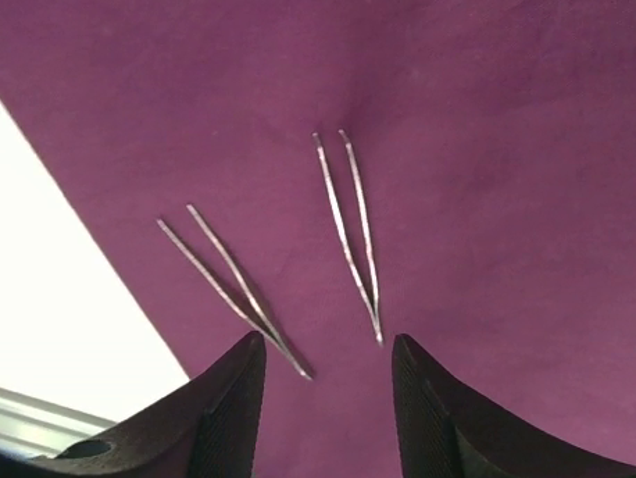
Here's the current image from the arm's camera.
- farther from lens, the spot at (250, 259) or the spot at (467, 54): the spot at (250, 259)
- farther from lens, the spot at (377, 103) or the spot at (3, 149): the spot at (3, 149)
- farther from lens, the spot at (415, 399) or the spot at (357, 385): the spot at (357, 385)
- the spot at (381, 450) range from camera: 28.0cm
